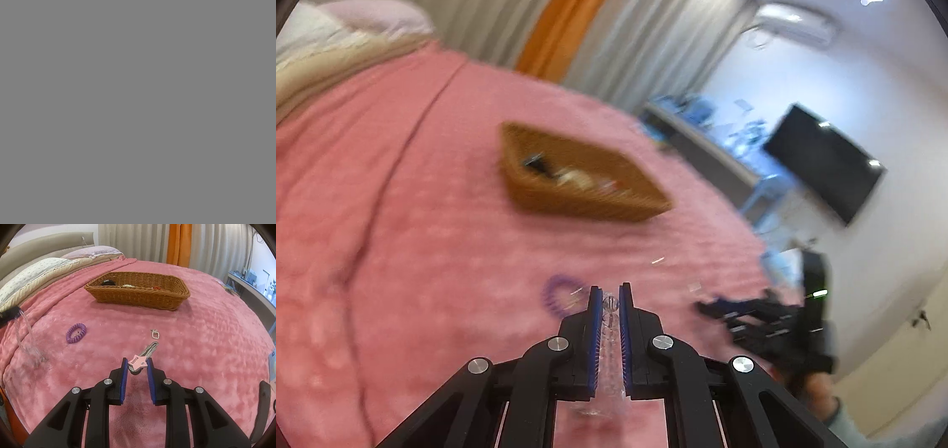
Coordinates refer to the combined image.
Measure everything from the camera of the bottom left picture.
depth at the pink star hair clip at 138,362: 120 mm
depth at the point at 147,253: 1480 mm
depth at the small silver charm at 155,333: 204 mm
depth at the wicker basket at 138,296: 246 mm
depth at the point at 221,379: 130 mm
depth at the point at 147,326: 218 mm
